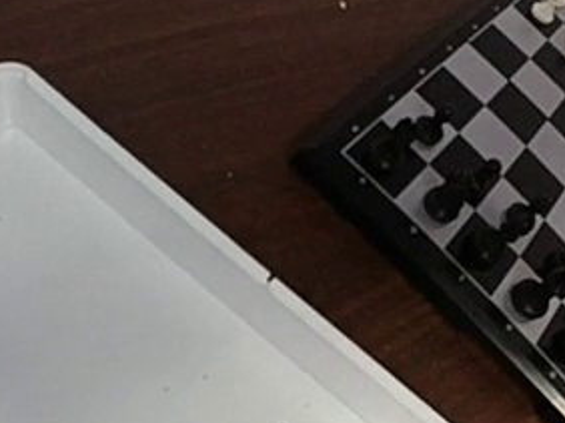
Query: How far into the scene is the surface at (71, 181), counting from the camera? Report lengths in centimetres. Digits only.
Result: 27.2
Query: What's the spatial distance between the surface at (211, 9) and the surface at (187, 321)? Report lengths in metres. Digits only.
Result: 0.172
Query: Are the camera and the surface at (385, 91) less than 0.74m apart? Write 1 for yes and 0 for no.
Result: 1
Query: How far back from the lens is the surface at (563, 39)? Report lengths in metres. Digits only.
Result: 0.414
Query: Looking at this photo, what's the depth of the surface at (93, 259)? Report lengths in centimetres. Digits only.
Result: 26.1
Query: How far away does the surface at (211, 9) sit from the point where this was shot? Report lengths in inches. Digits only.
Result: 13.6
